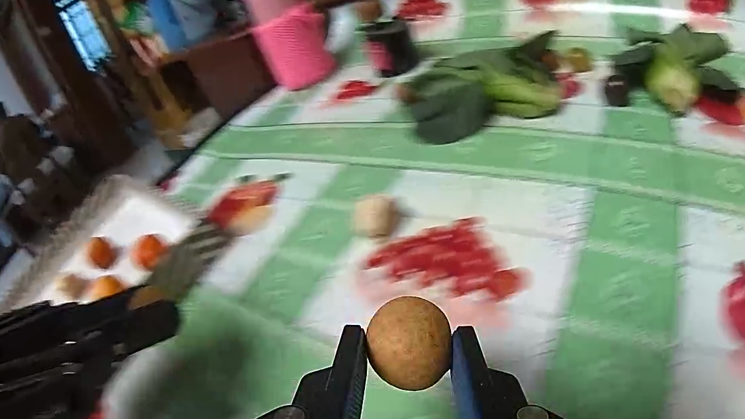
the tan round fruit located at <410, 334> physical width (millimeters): 24
